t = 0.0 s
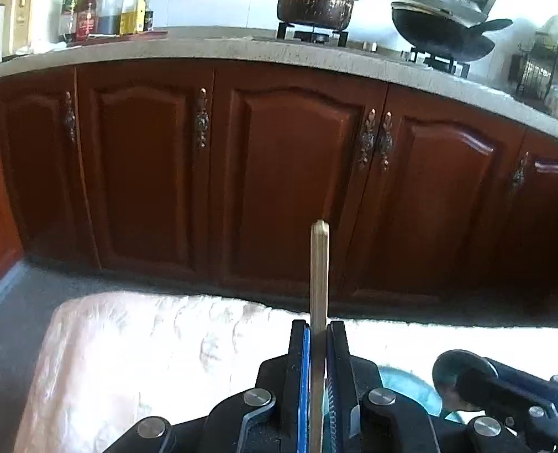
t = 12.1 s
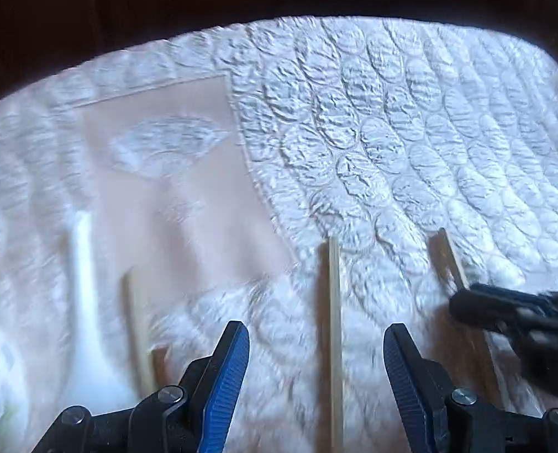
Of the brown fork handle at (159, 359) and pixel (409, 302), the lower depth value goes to the brown fork handle at (159, 359).
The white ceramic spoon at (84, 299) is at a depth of 6 inches.
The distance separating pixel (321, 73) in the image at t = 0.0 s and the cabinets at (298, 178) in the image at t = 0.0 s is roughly 11 inches.
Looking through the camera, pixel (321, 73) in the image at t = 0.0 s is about 28 inches away.
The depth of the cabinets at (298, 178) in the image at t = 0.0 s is 33 inches.
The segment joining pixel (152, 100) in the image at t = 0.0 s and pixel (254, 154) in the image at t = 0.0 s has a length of 12 inches.
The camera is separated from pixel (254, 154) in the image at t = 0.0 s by 32 inches.
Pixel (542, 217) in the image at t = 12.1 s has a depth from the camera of 8 inches.
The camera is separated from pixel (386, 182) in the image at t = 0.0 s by 33 inches.
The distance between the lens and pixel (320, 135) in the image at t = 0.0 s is 31 inches.
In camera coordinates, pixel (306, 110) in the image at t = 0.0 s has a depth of 30 inches.
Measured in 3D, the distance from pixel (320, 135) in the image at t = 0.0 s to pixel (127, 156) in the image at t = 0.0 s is 20 inches.
